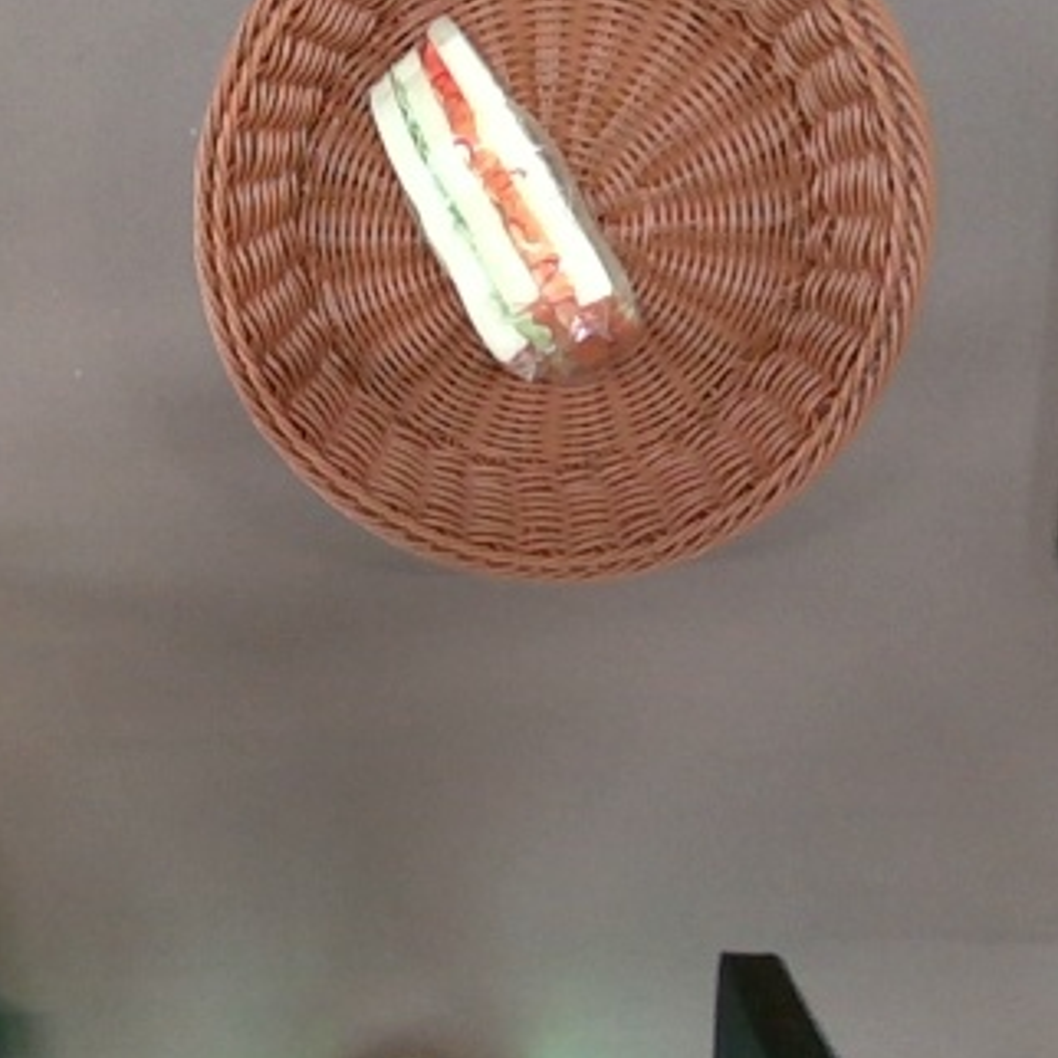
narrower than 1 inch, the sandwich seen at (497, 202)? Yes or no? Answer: No
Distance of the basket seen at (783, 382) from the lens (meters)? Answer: 0.552 meters
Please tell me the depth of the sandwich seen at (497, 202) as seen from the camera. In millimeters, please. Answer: 466 millimeters
